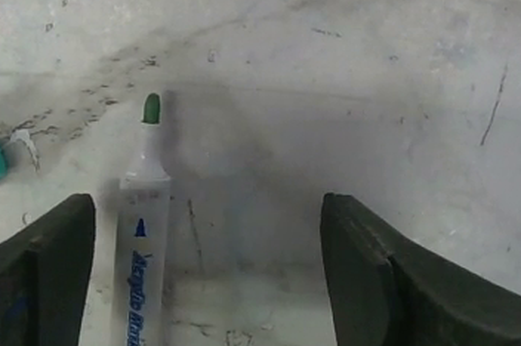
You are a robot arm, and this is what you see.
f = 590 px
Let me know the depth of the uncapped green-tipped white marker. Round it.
0.15 m.

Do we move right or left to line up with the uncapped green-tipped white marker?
Left.

